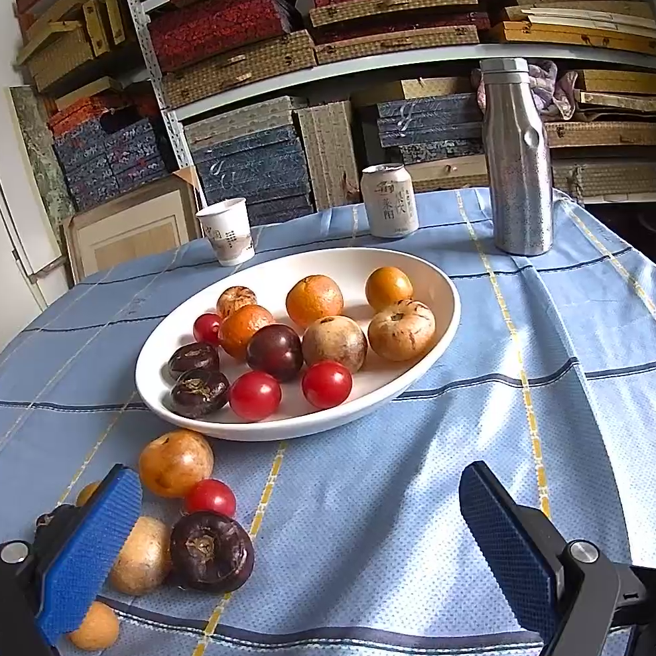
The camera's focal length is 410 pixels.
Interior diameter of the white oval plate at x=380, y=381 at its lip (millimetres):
249
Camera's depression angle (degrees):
30
